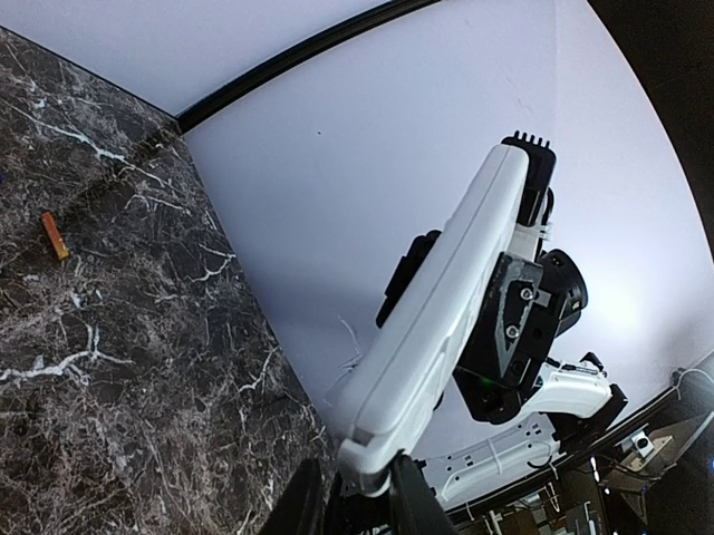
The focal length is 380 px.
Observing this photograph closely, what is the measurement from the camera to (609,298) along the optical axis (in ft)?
2.129

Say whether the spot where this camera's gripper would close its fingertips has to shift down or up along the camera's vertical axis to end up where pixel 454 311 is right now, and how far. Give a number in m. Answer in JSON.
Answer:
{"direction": "up", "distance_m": 0.043}

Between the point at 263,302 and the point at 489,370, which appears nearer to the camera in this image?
the point at 489,370

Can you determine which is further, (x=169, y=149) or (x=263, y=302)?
(x=263, y=302)

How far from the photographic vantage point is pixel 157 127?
0.558m

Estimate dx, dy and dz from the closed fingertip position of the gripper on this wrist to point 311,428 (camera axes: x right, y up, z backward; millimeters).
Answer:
(-62, -209, -501)

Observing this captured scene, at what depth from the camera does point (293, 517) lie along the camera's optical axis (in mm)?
64

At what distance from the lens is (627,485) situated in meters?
0.542

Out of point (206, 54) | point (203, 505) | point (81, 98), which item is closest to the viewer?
point (203, 505)

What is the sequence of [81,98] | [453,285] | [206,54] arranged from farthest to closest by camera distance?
[206,54], [81,98], [453,285]

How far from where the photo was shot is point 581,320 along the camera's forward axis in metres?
0.659

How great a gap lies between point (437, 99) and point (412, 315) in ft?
2.268

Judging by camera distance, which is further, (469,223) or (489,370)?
(489,370)

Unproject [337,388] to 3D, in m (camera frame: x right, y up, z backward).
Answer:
(-0.020, -0.234, -0.725)

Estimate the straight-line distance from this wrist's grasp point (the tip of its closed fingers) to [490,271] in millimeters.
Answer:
76

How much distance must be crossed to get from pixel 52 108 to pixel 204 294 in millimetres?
306

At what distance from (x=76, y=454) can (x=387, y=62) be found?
30.40 inches

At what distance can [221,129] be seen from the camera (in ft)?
2.385

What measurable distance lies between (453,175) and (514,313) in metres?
0.549

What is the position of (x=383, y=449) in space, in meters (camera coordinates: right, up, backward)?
(0.008, -0.039, -0.077)

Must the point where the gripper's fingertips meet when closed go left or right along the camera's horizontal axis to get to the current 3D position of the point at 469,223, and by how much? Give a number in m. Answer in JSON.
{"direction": "right", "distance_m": 0.035}

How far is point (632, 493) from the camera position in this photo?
521 millimetres

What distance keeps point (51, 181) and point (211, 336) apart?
0.264m

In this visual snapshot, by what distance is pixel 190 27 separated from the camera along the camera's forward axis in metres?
0.474

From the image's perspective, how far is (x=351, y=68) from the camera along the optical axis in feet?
2.274

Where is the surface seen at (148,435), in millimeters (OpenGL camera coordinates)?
(-169, -141, -274)

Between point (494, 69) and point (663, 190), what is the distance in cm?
45.0
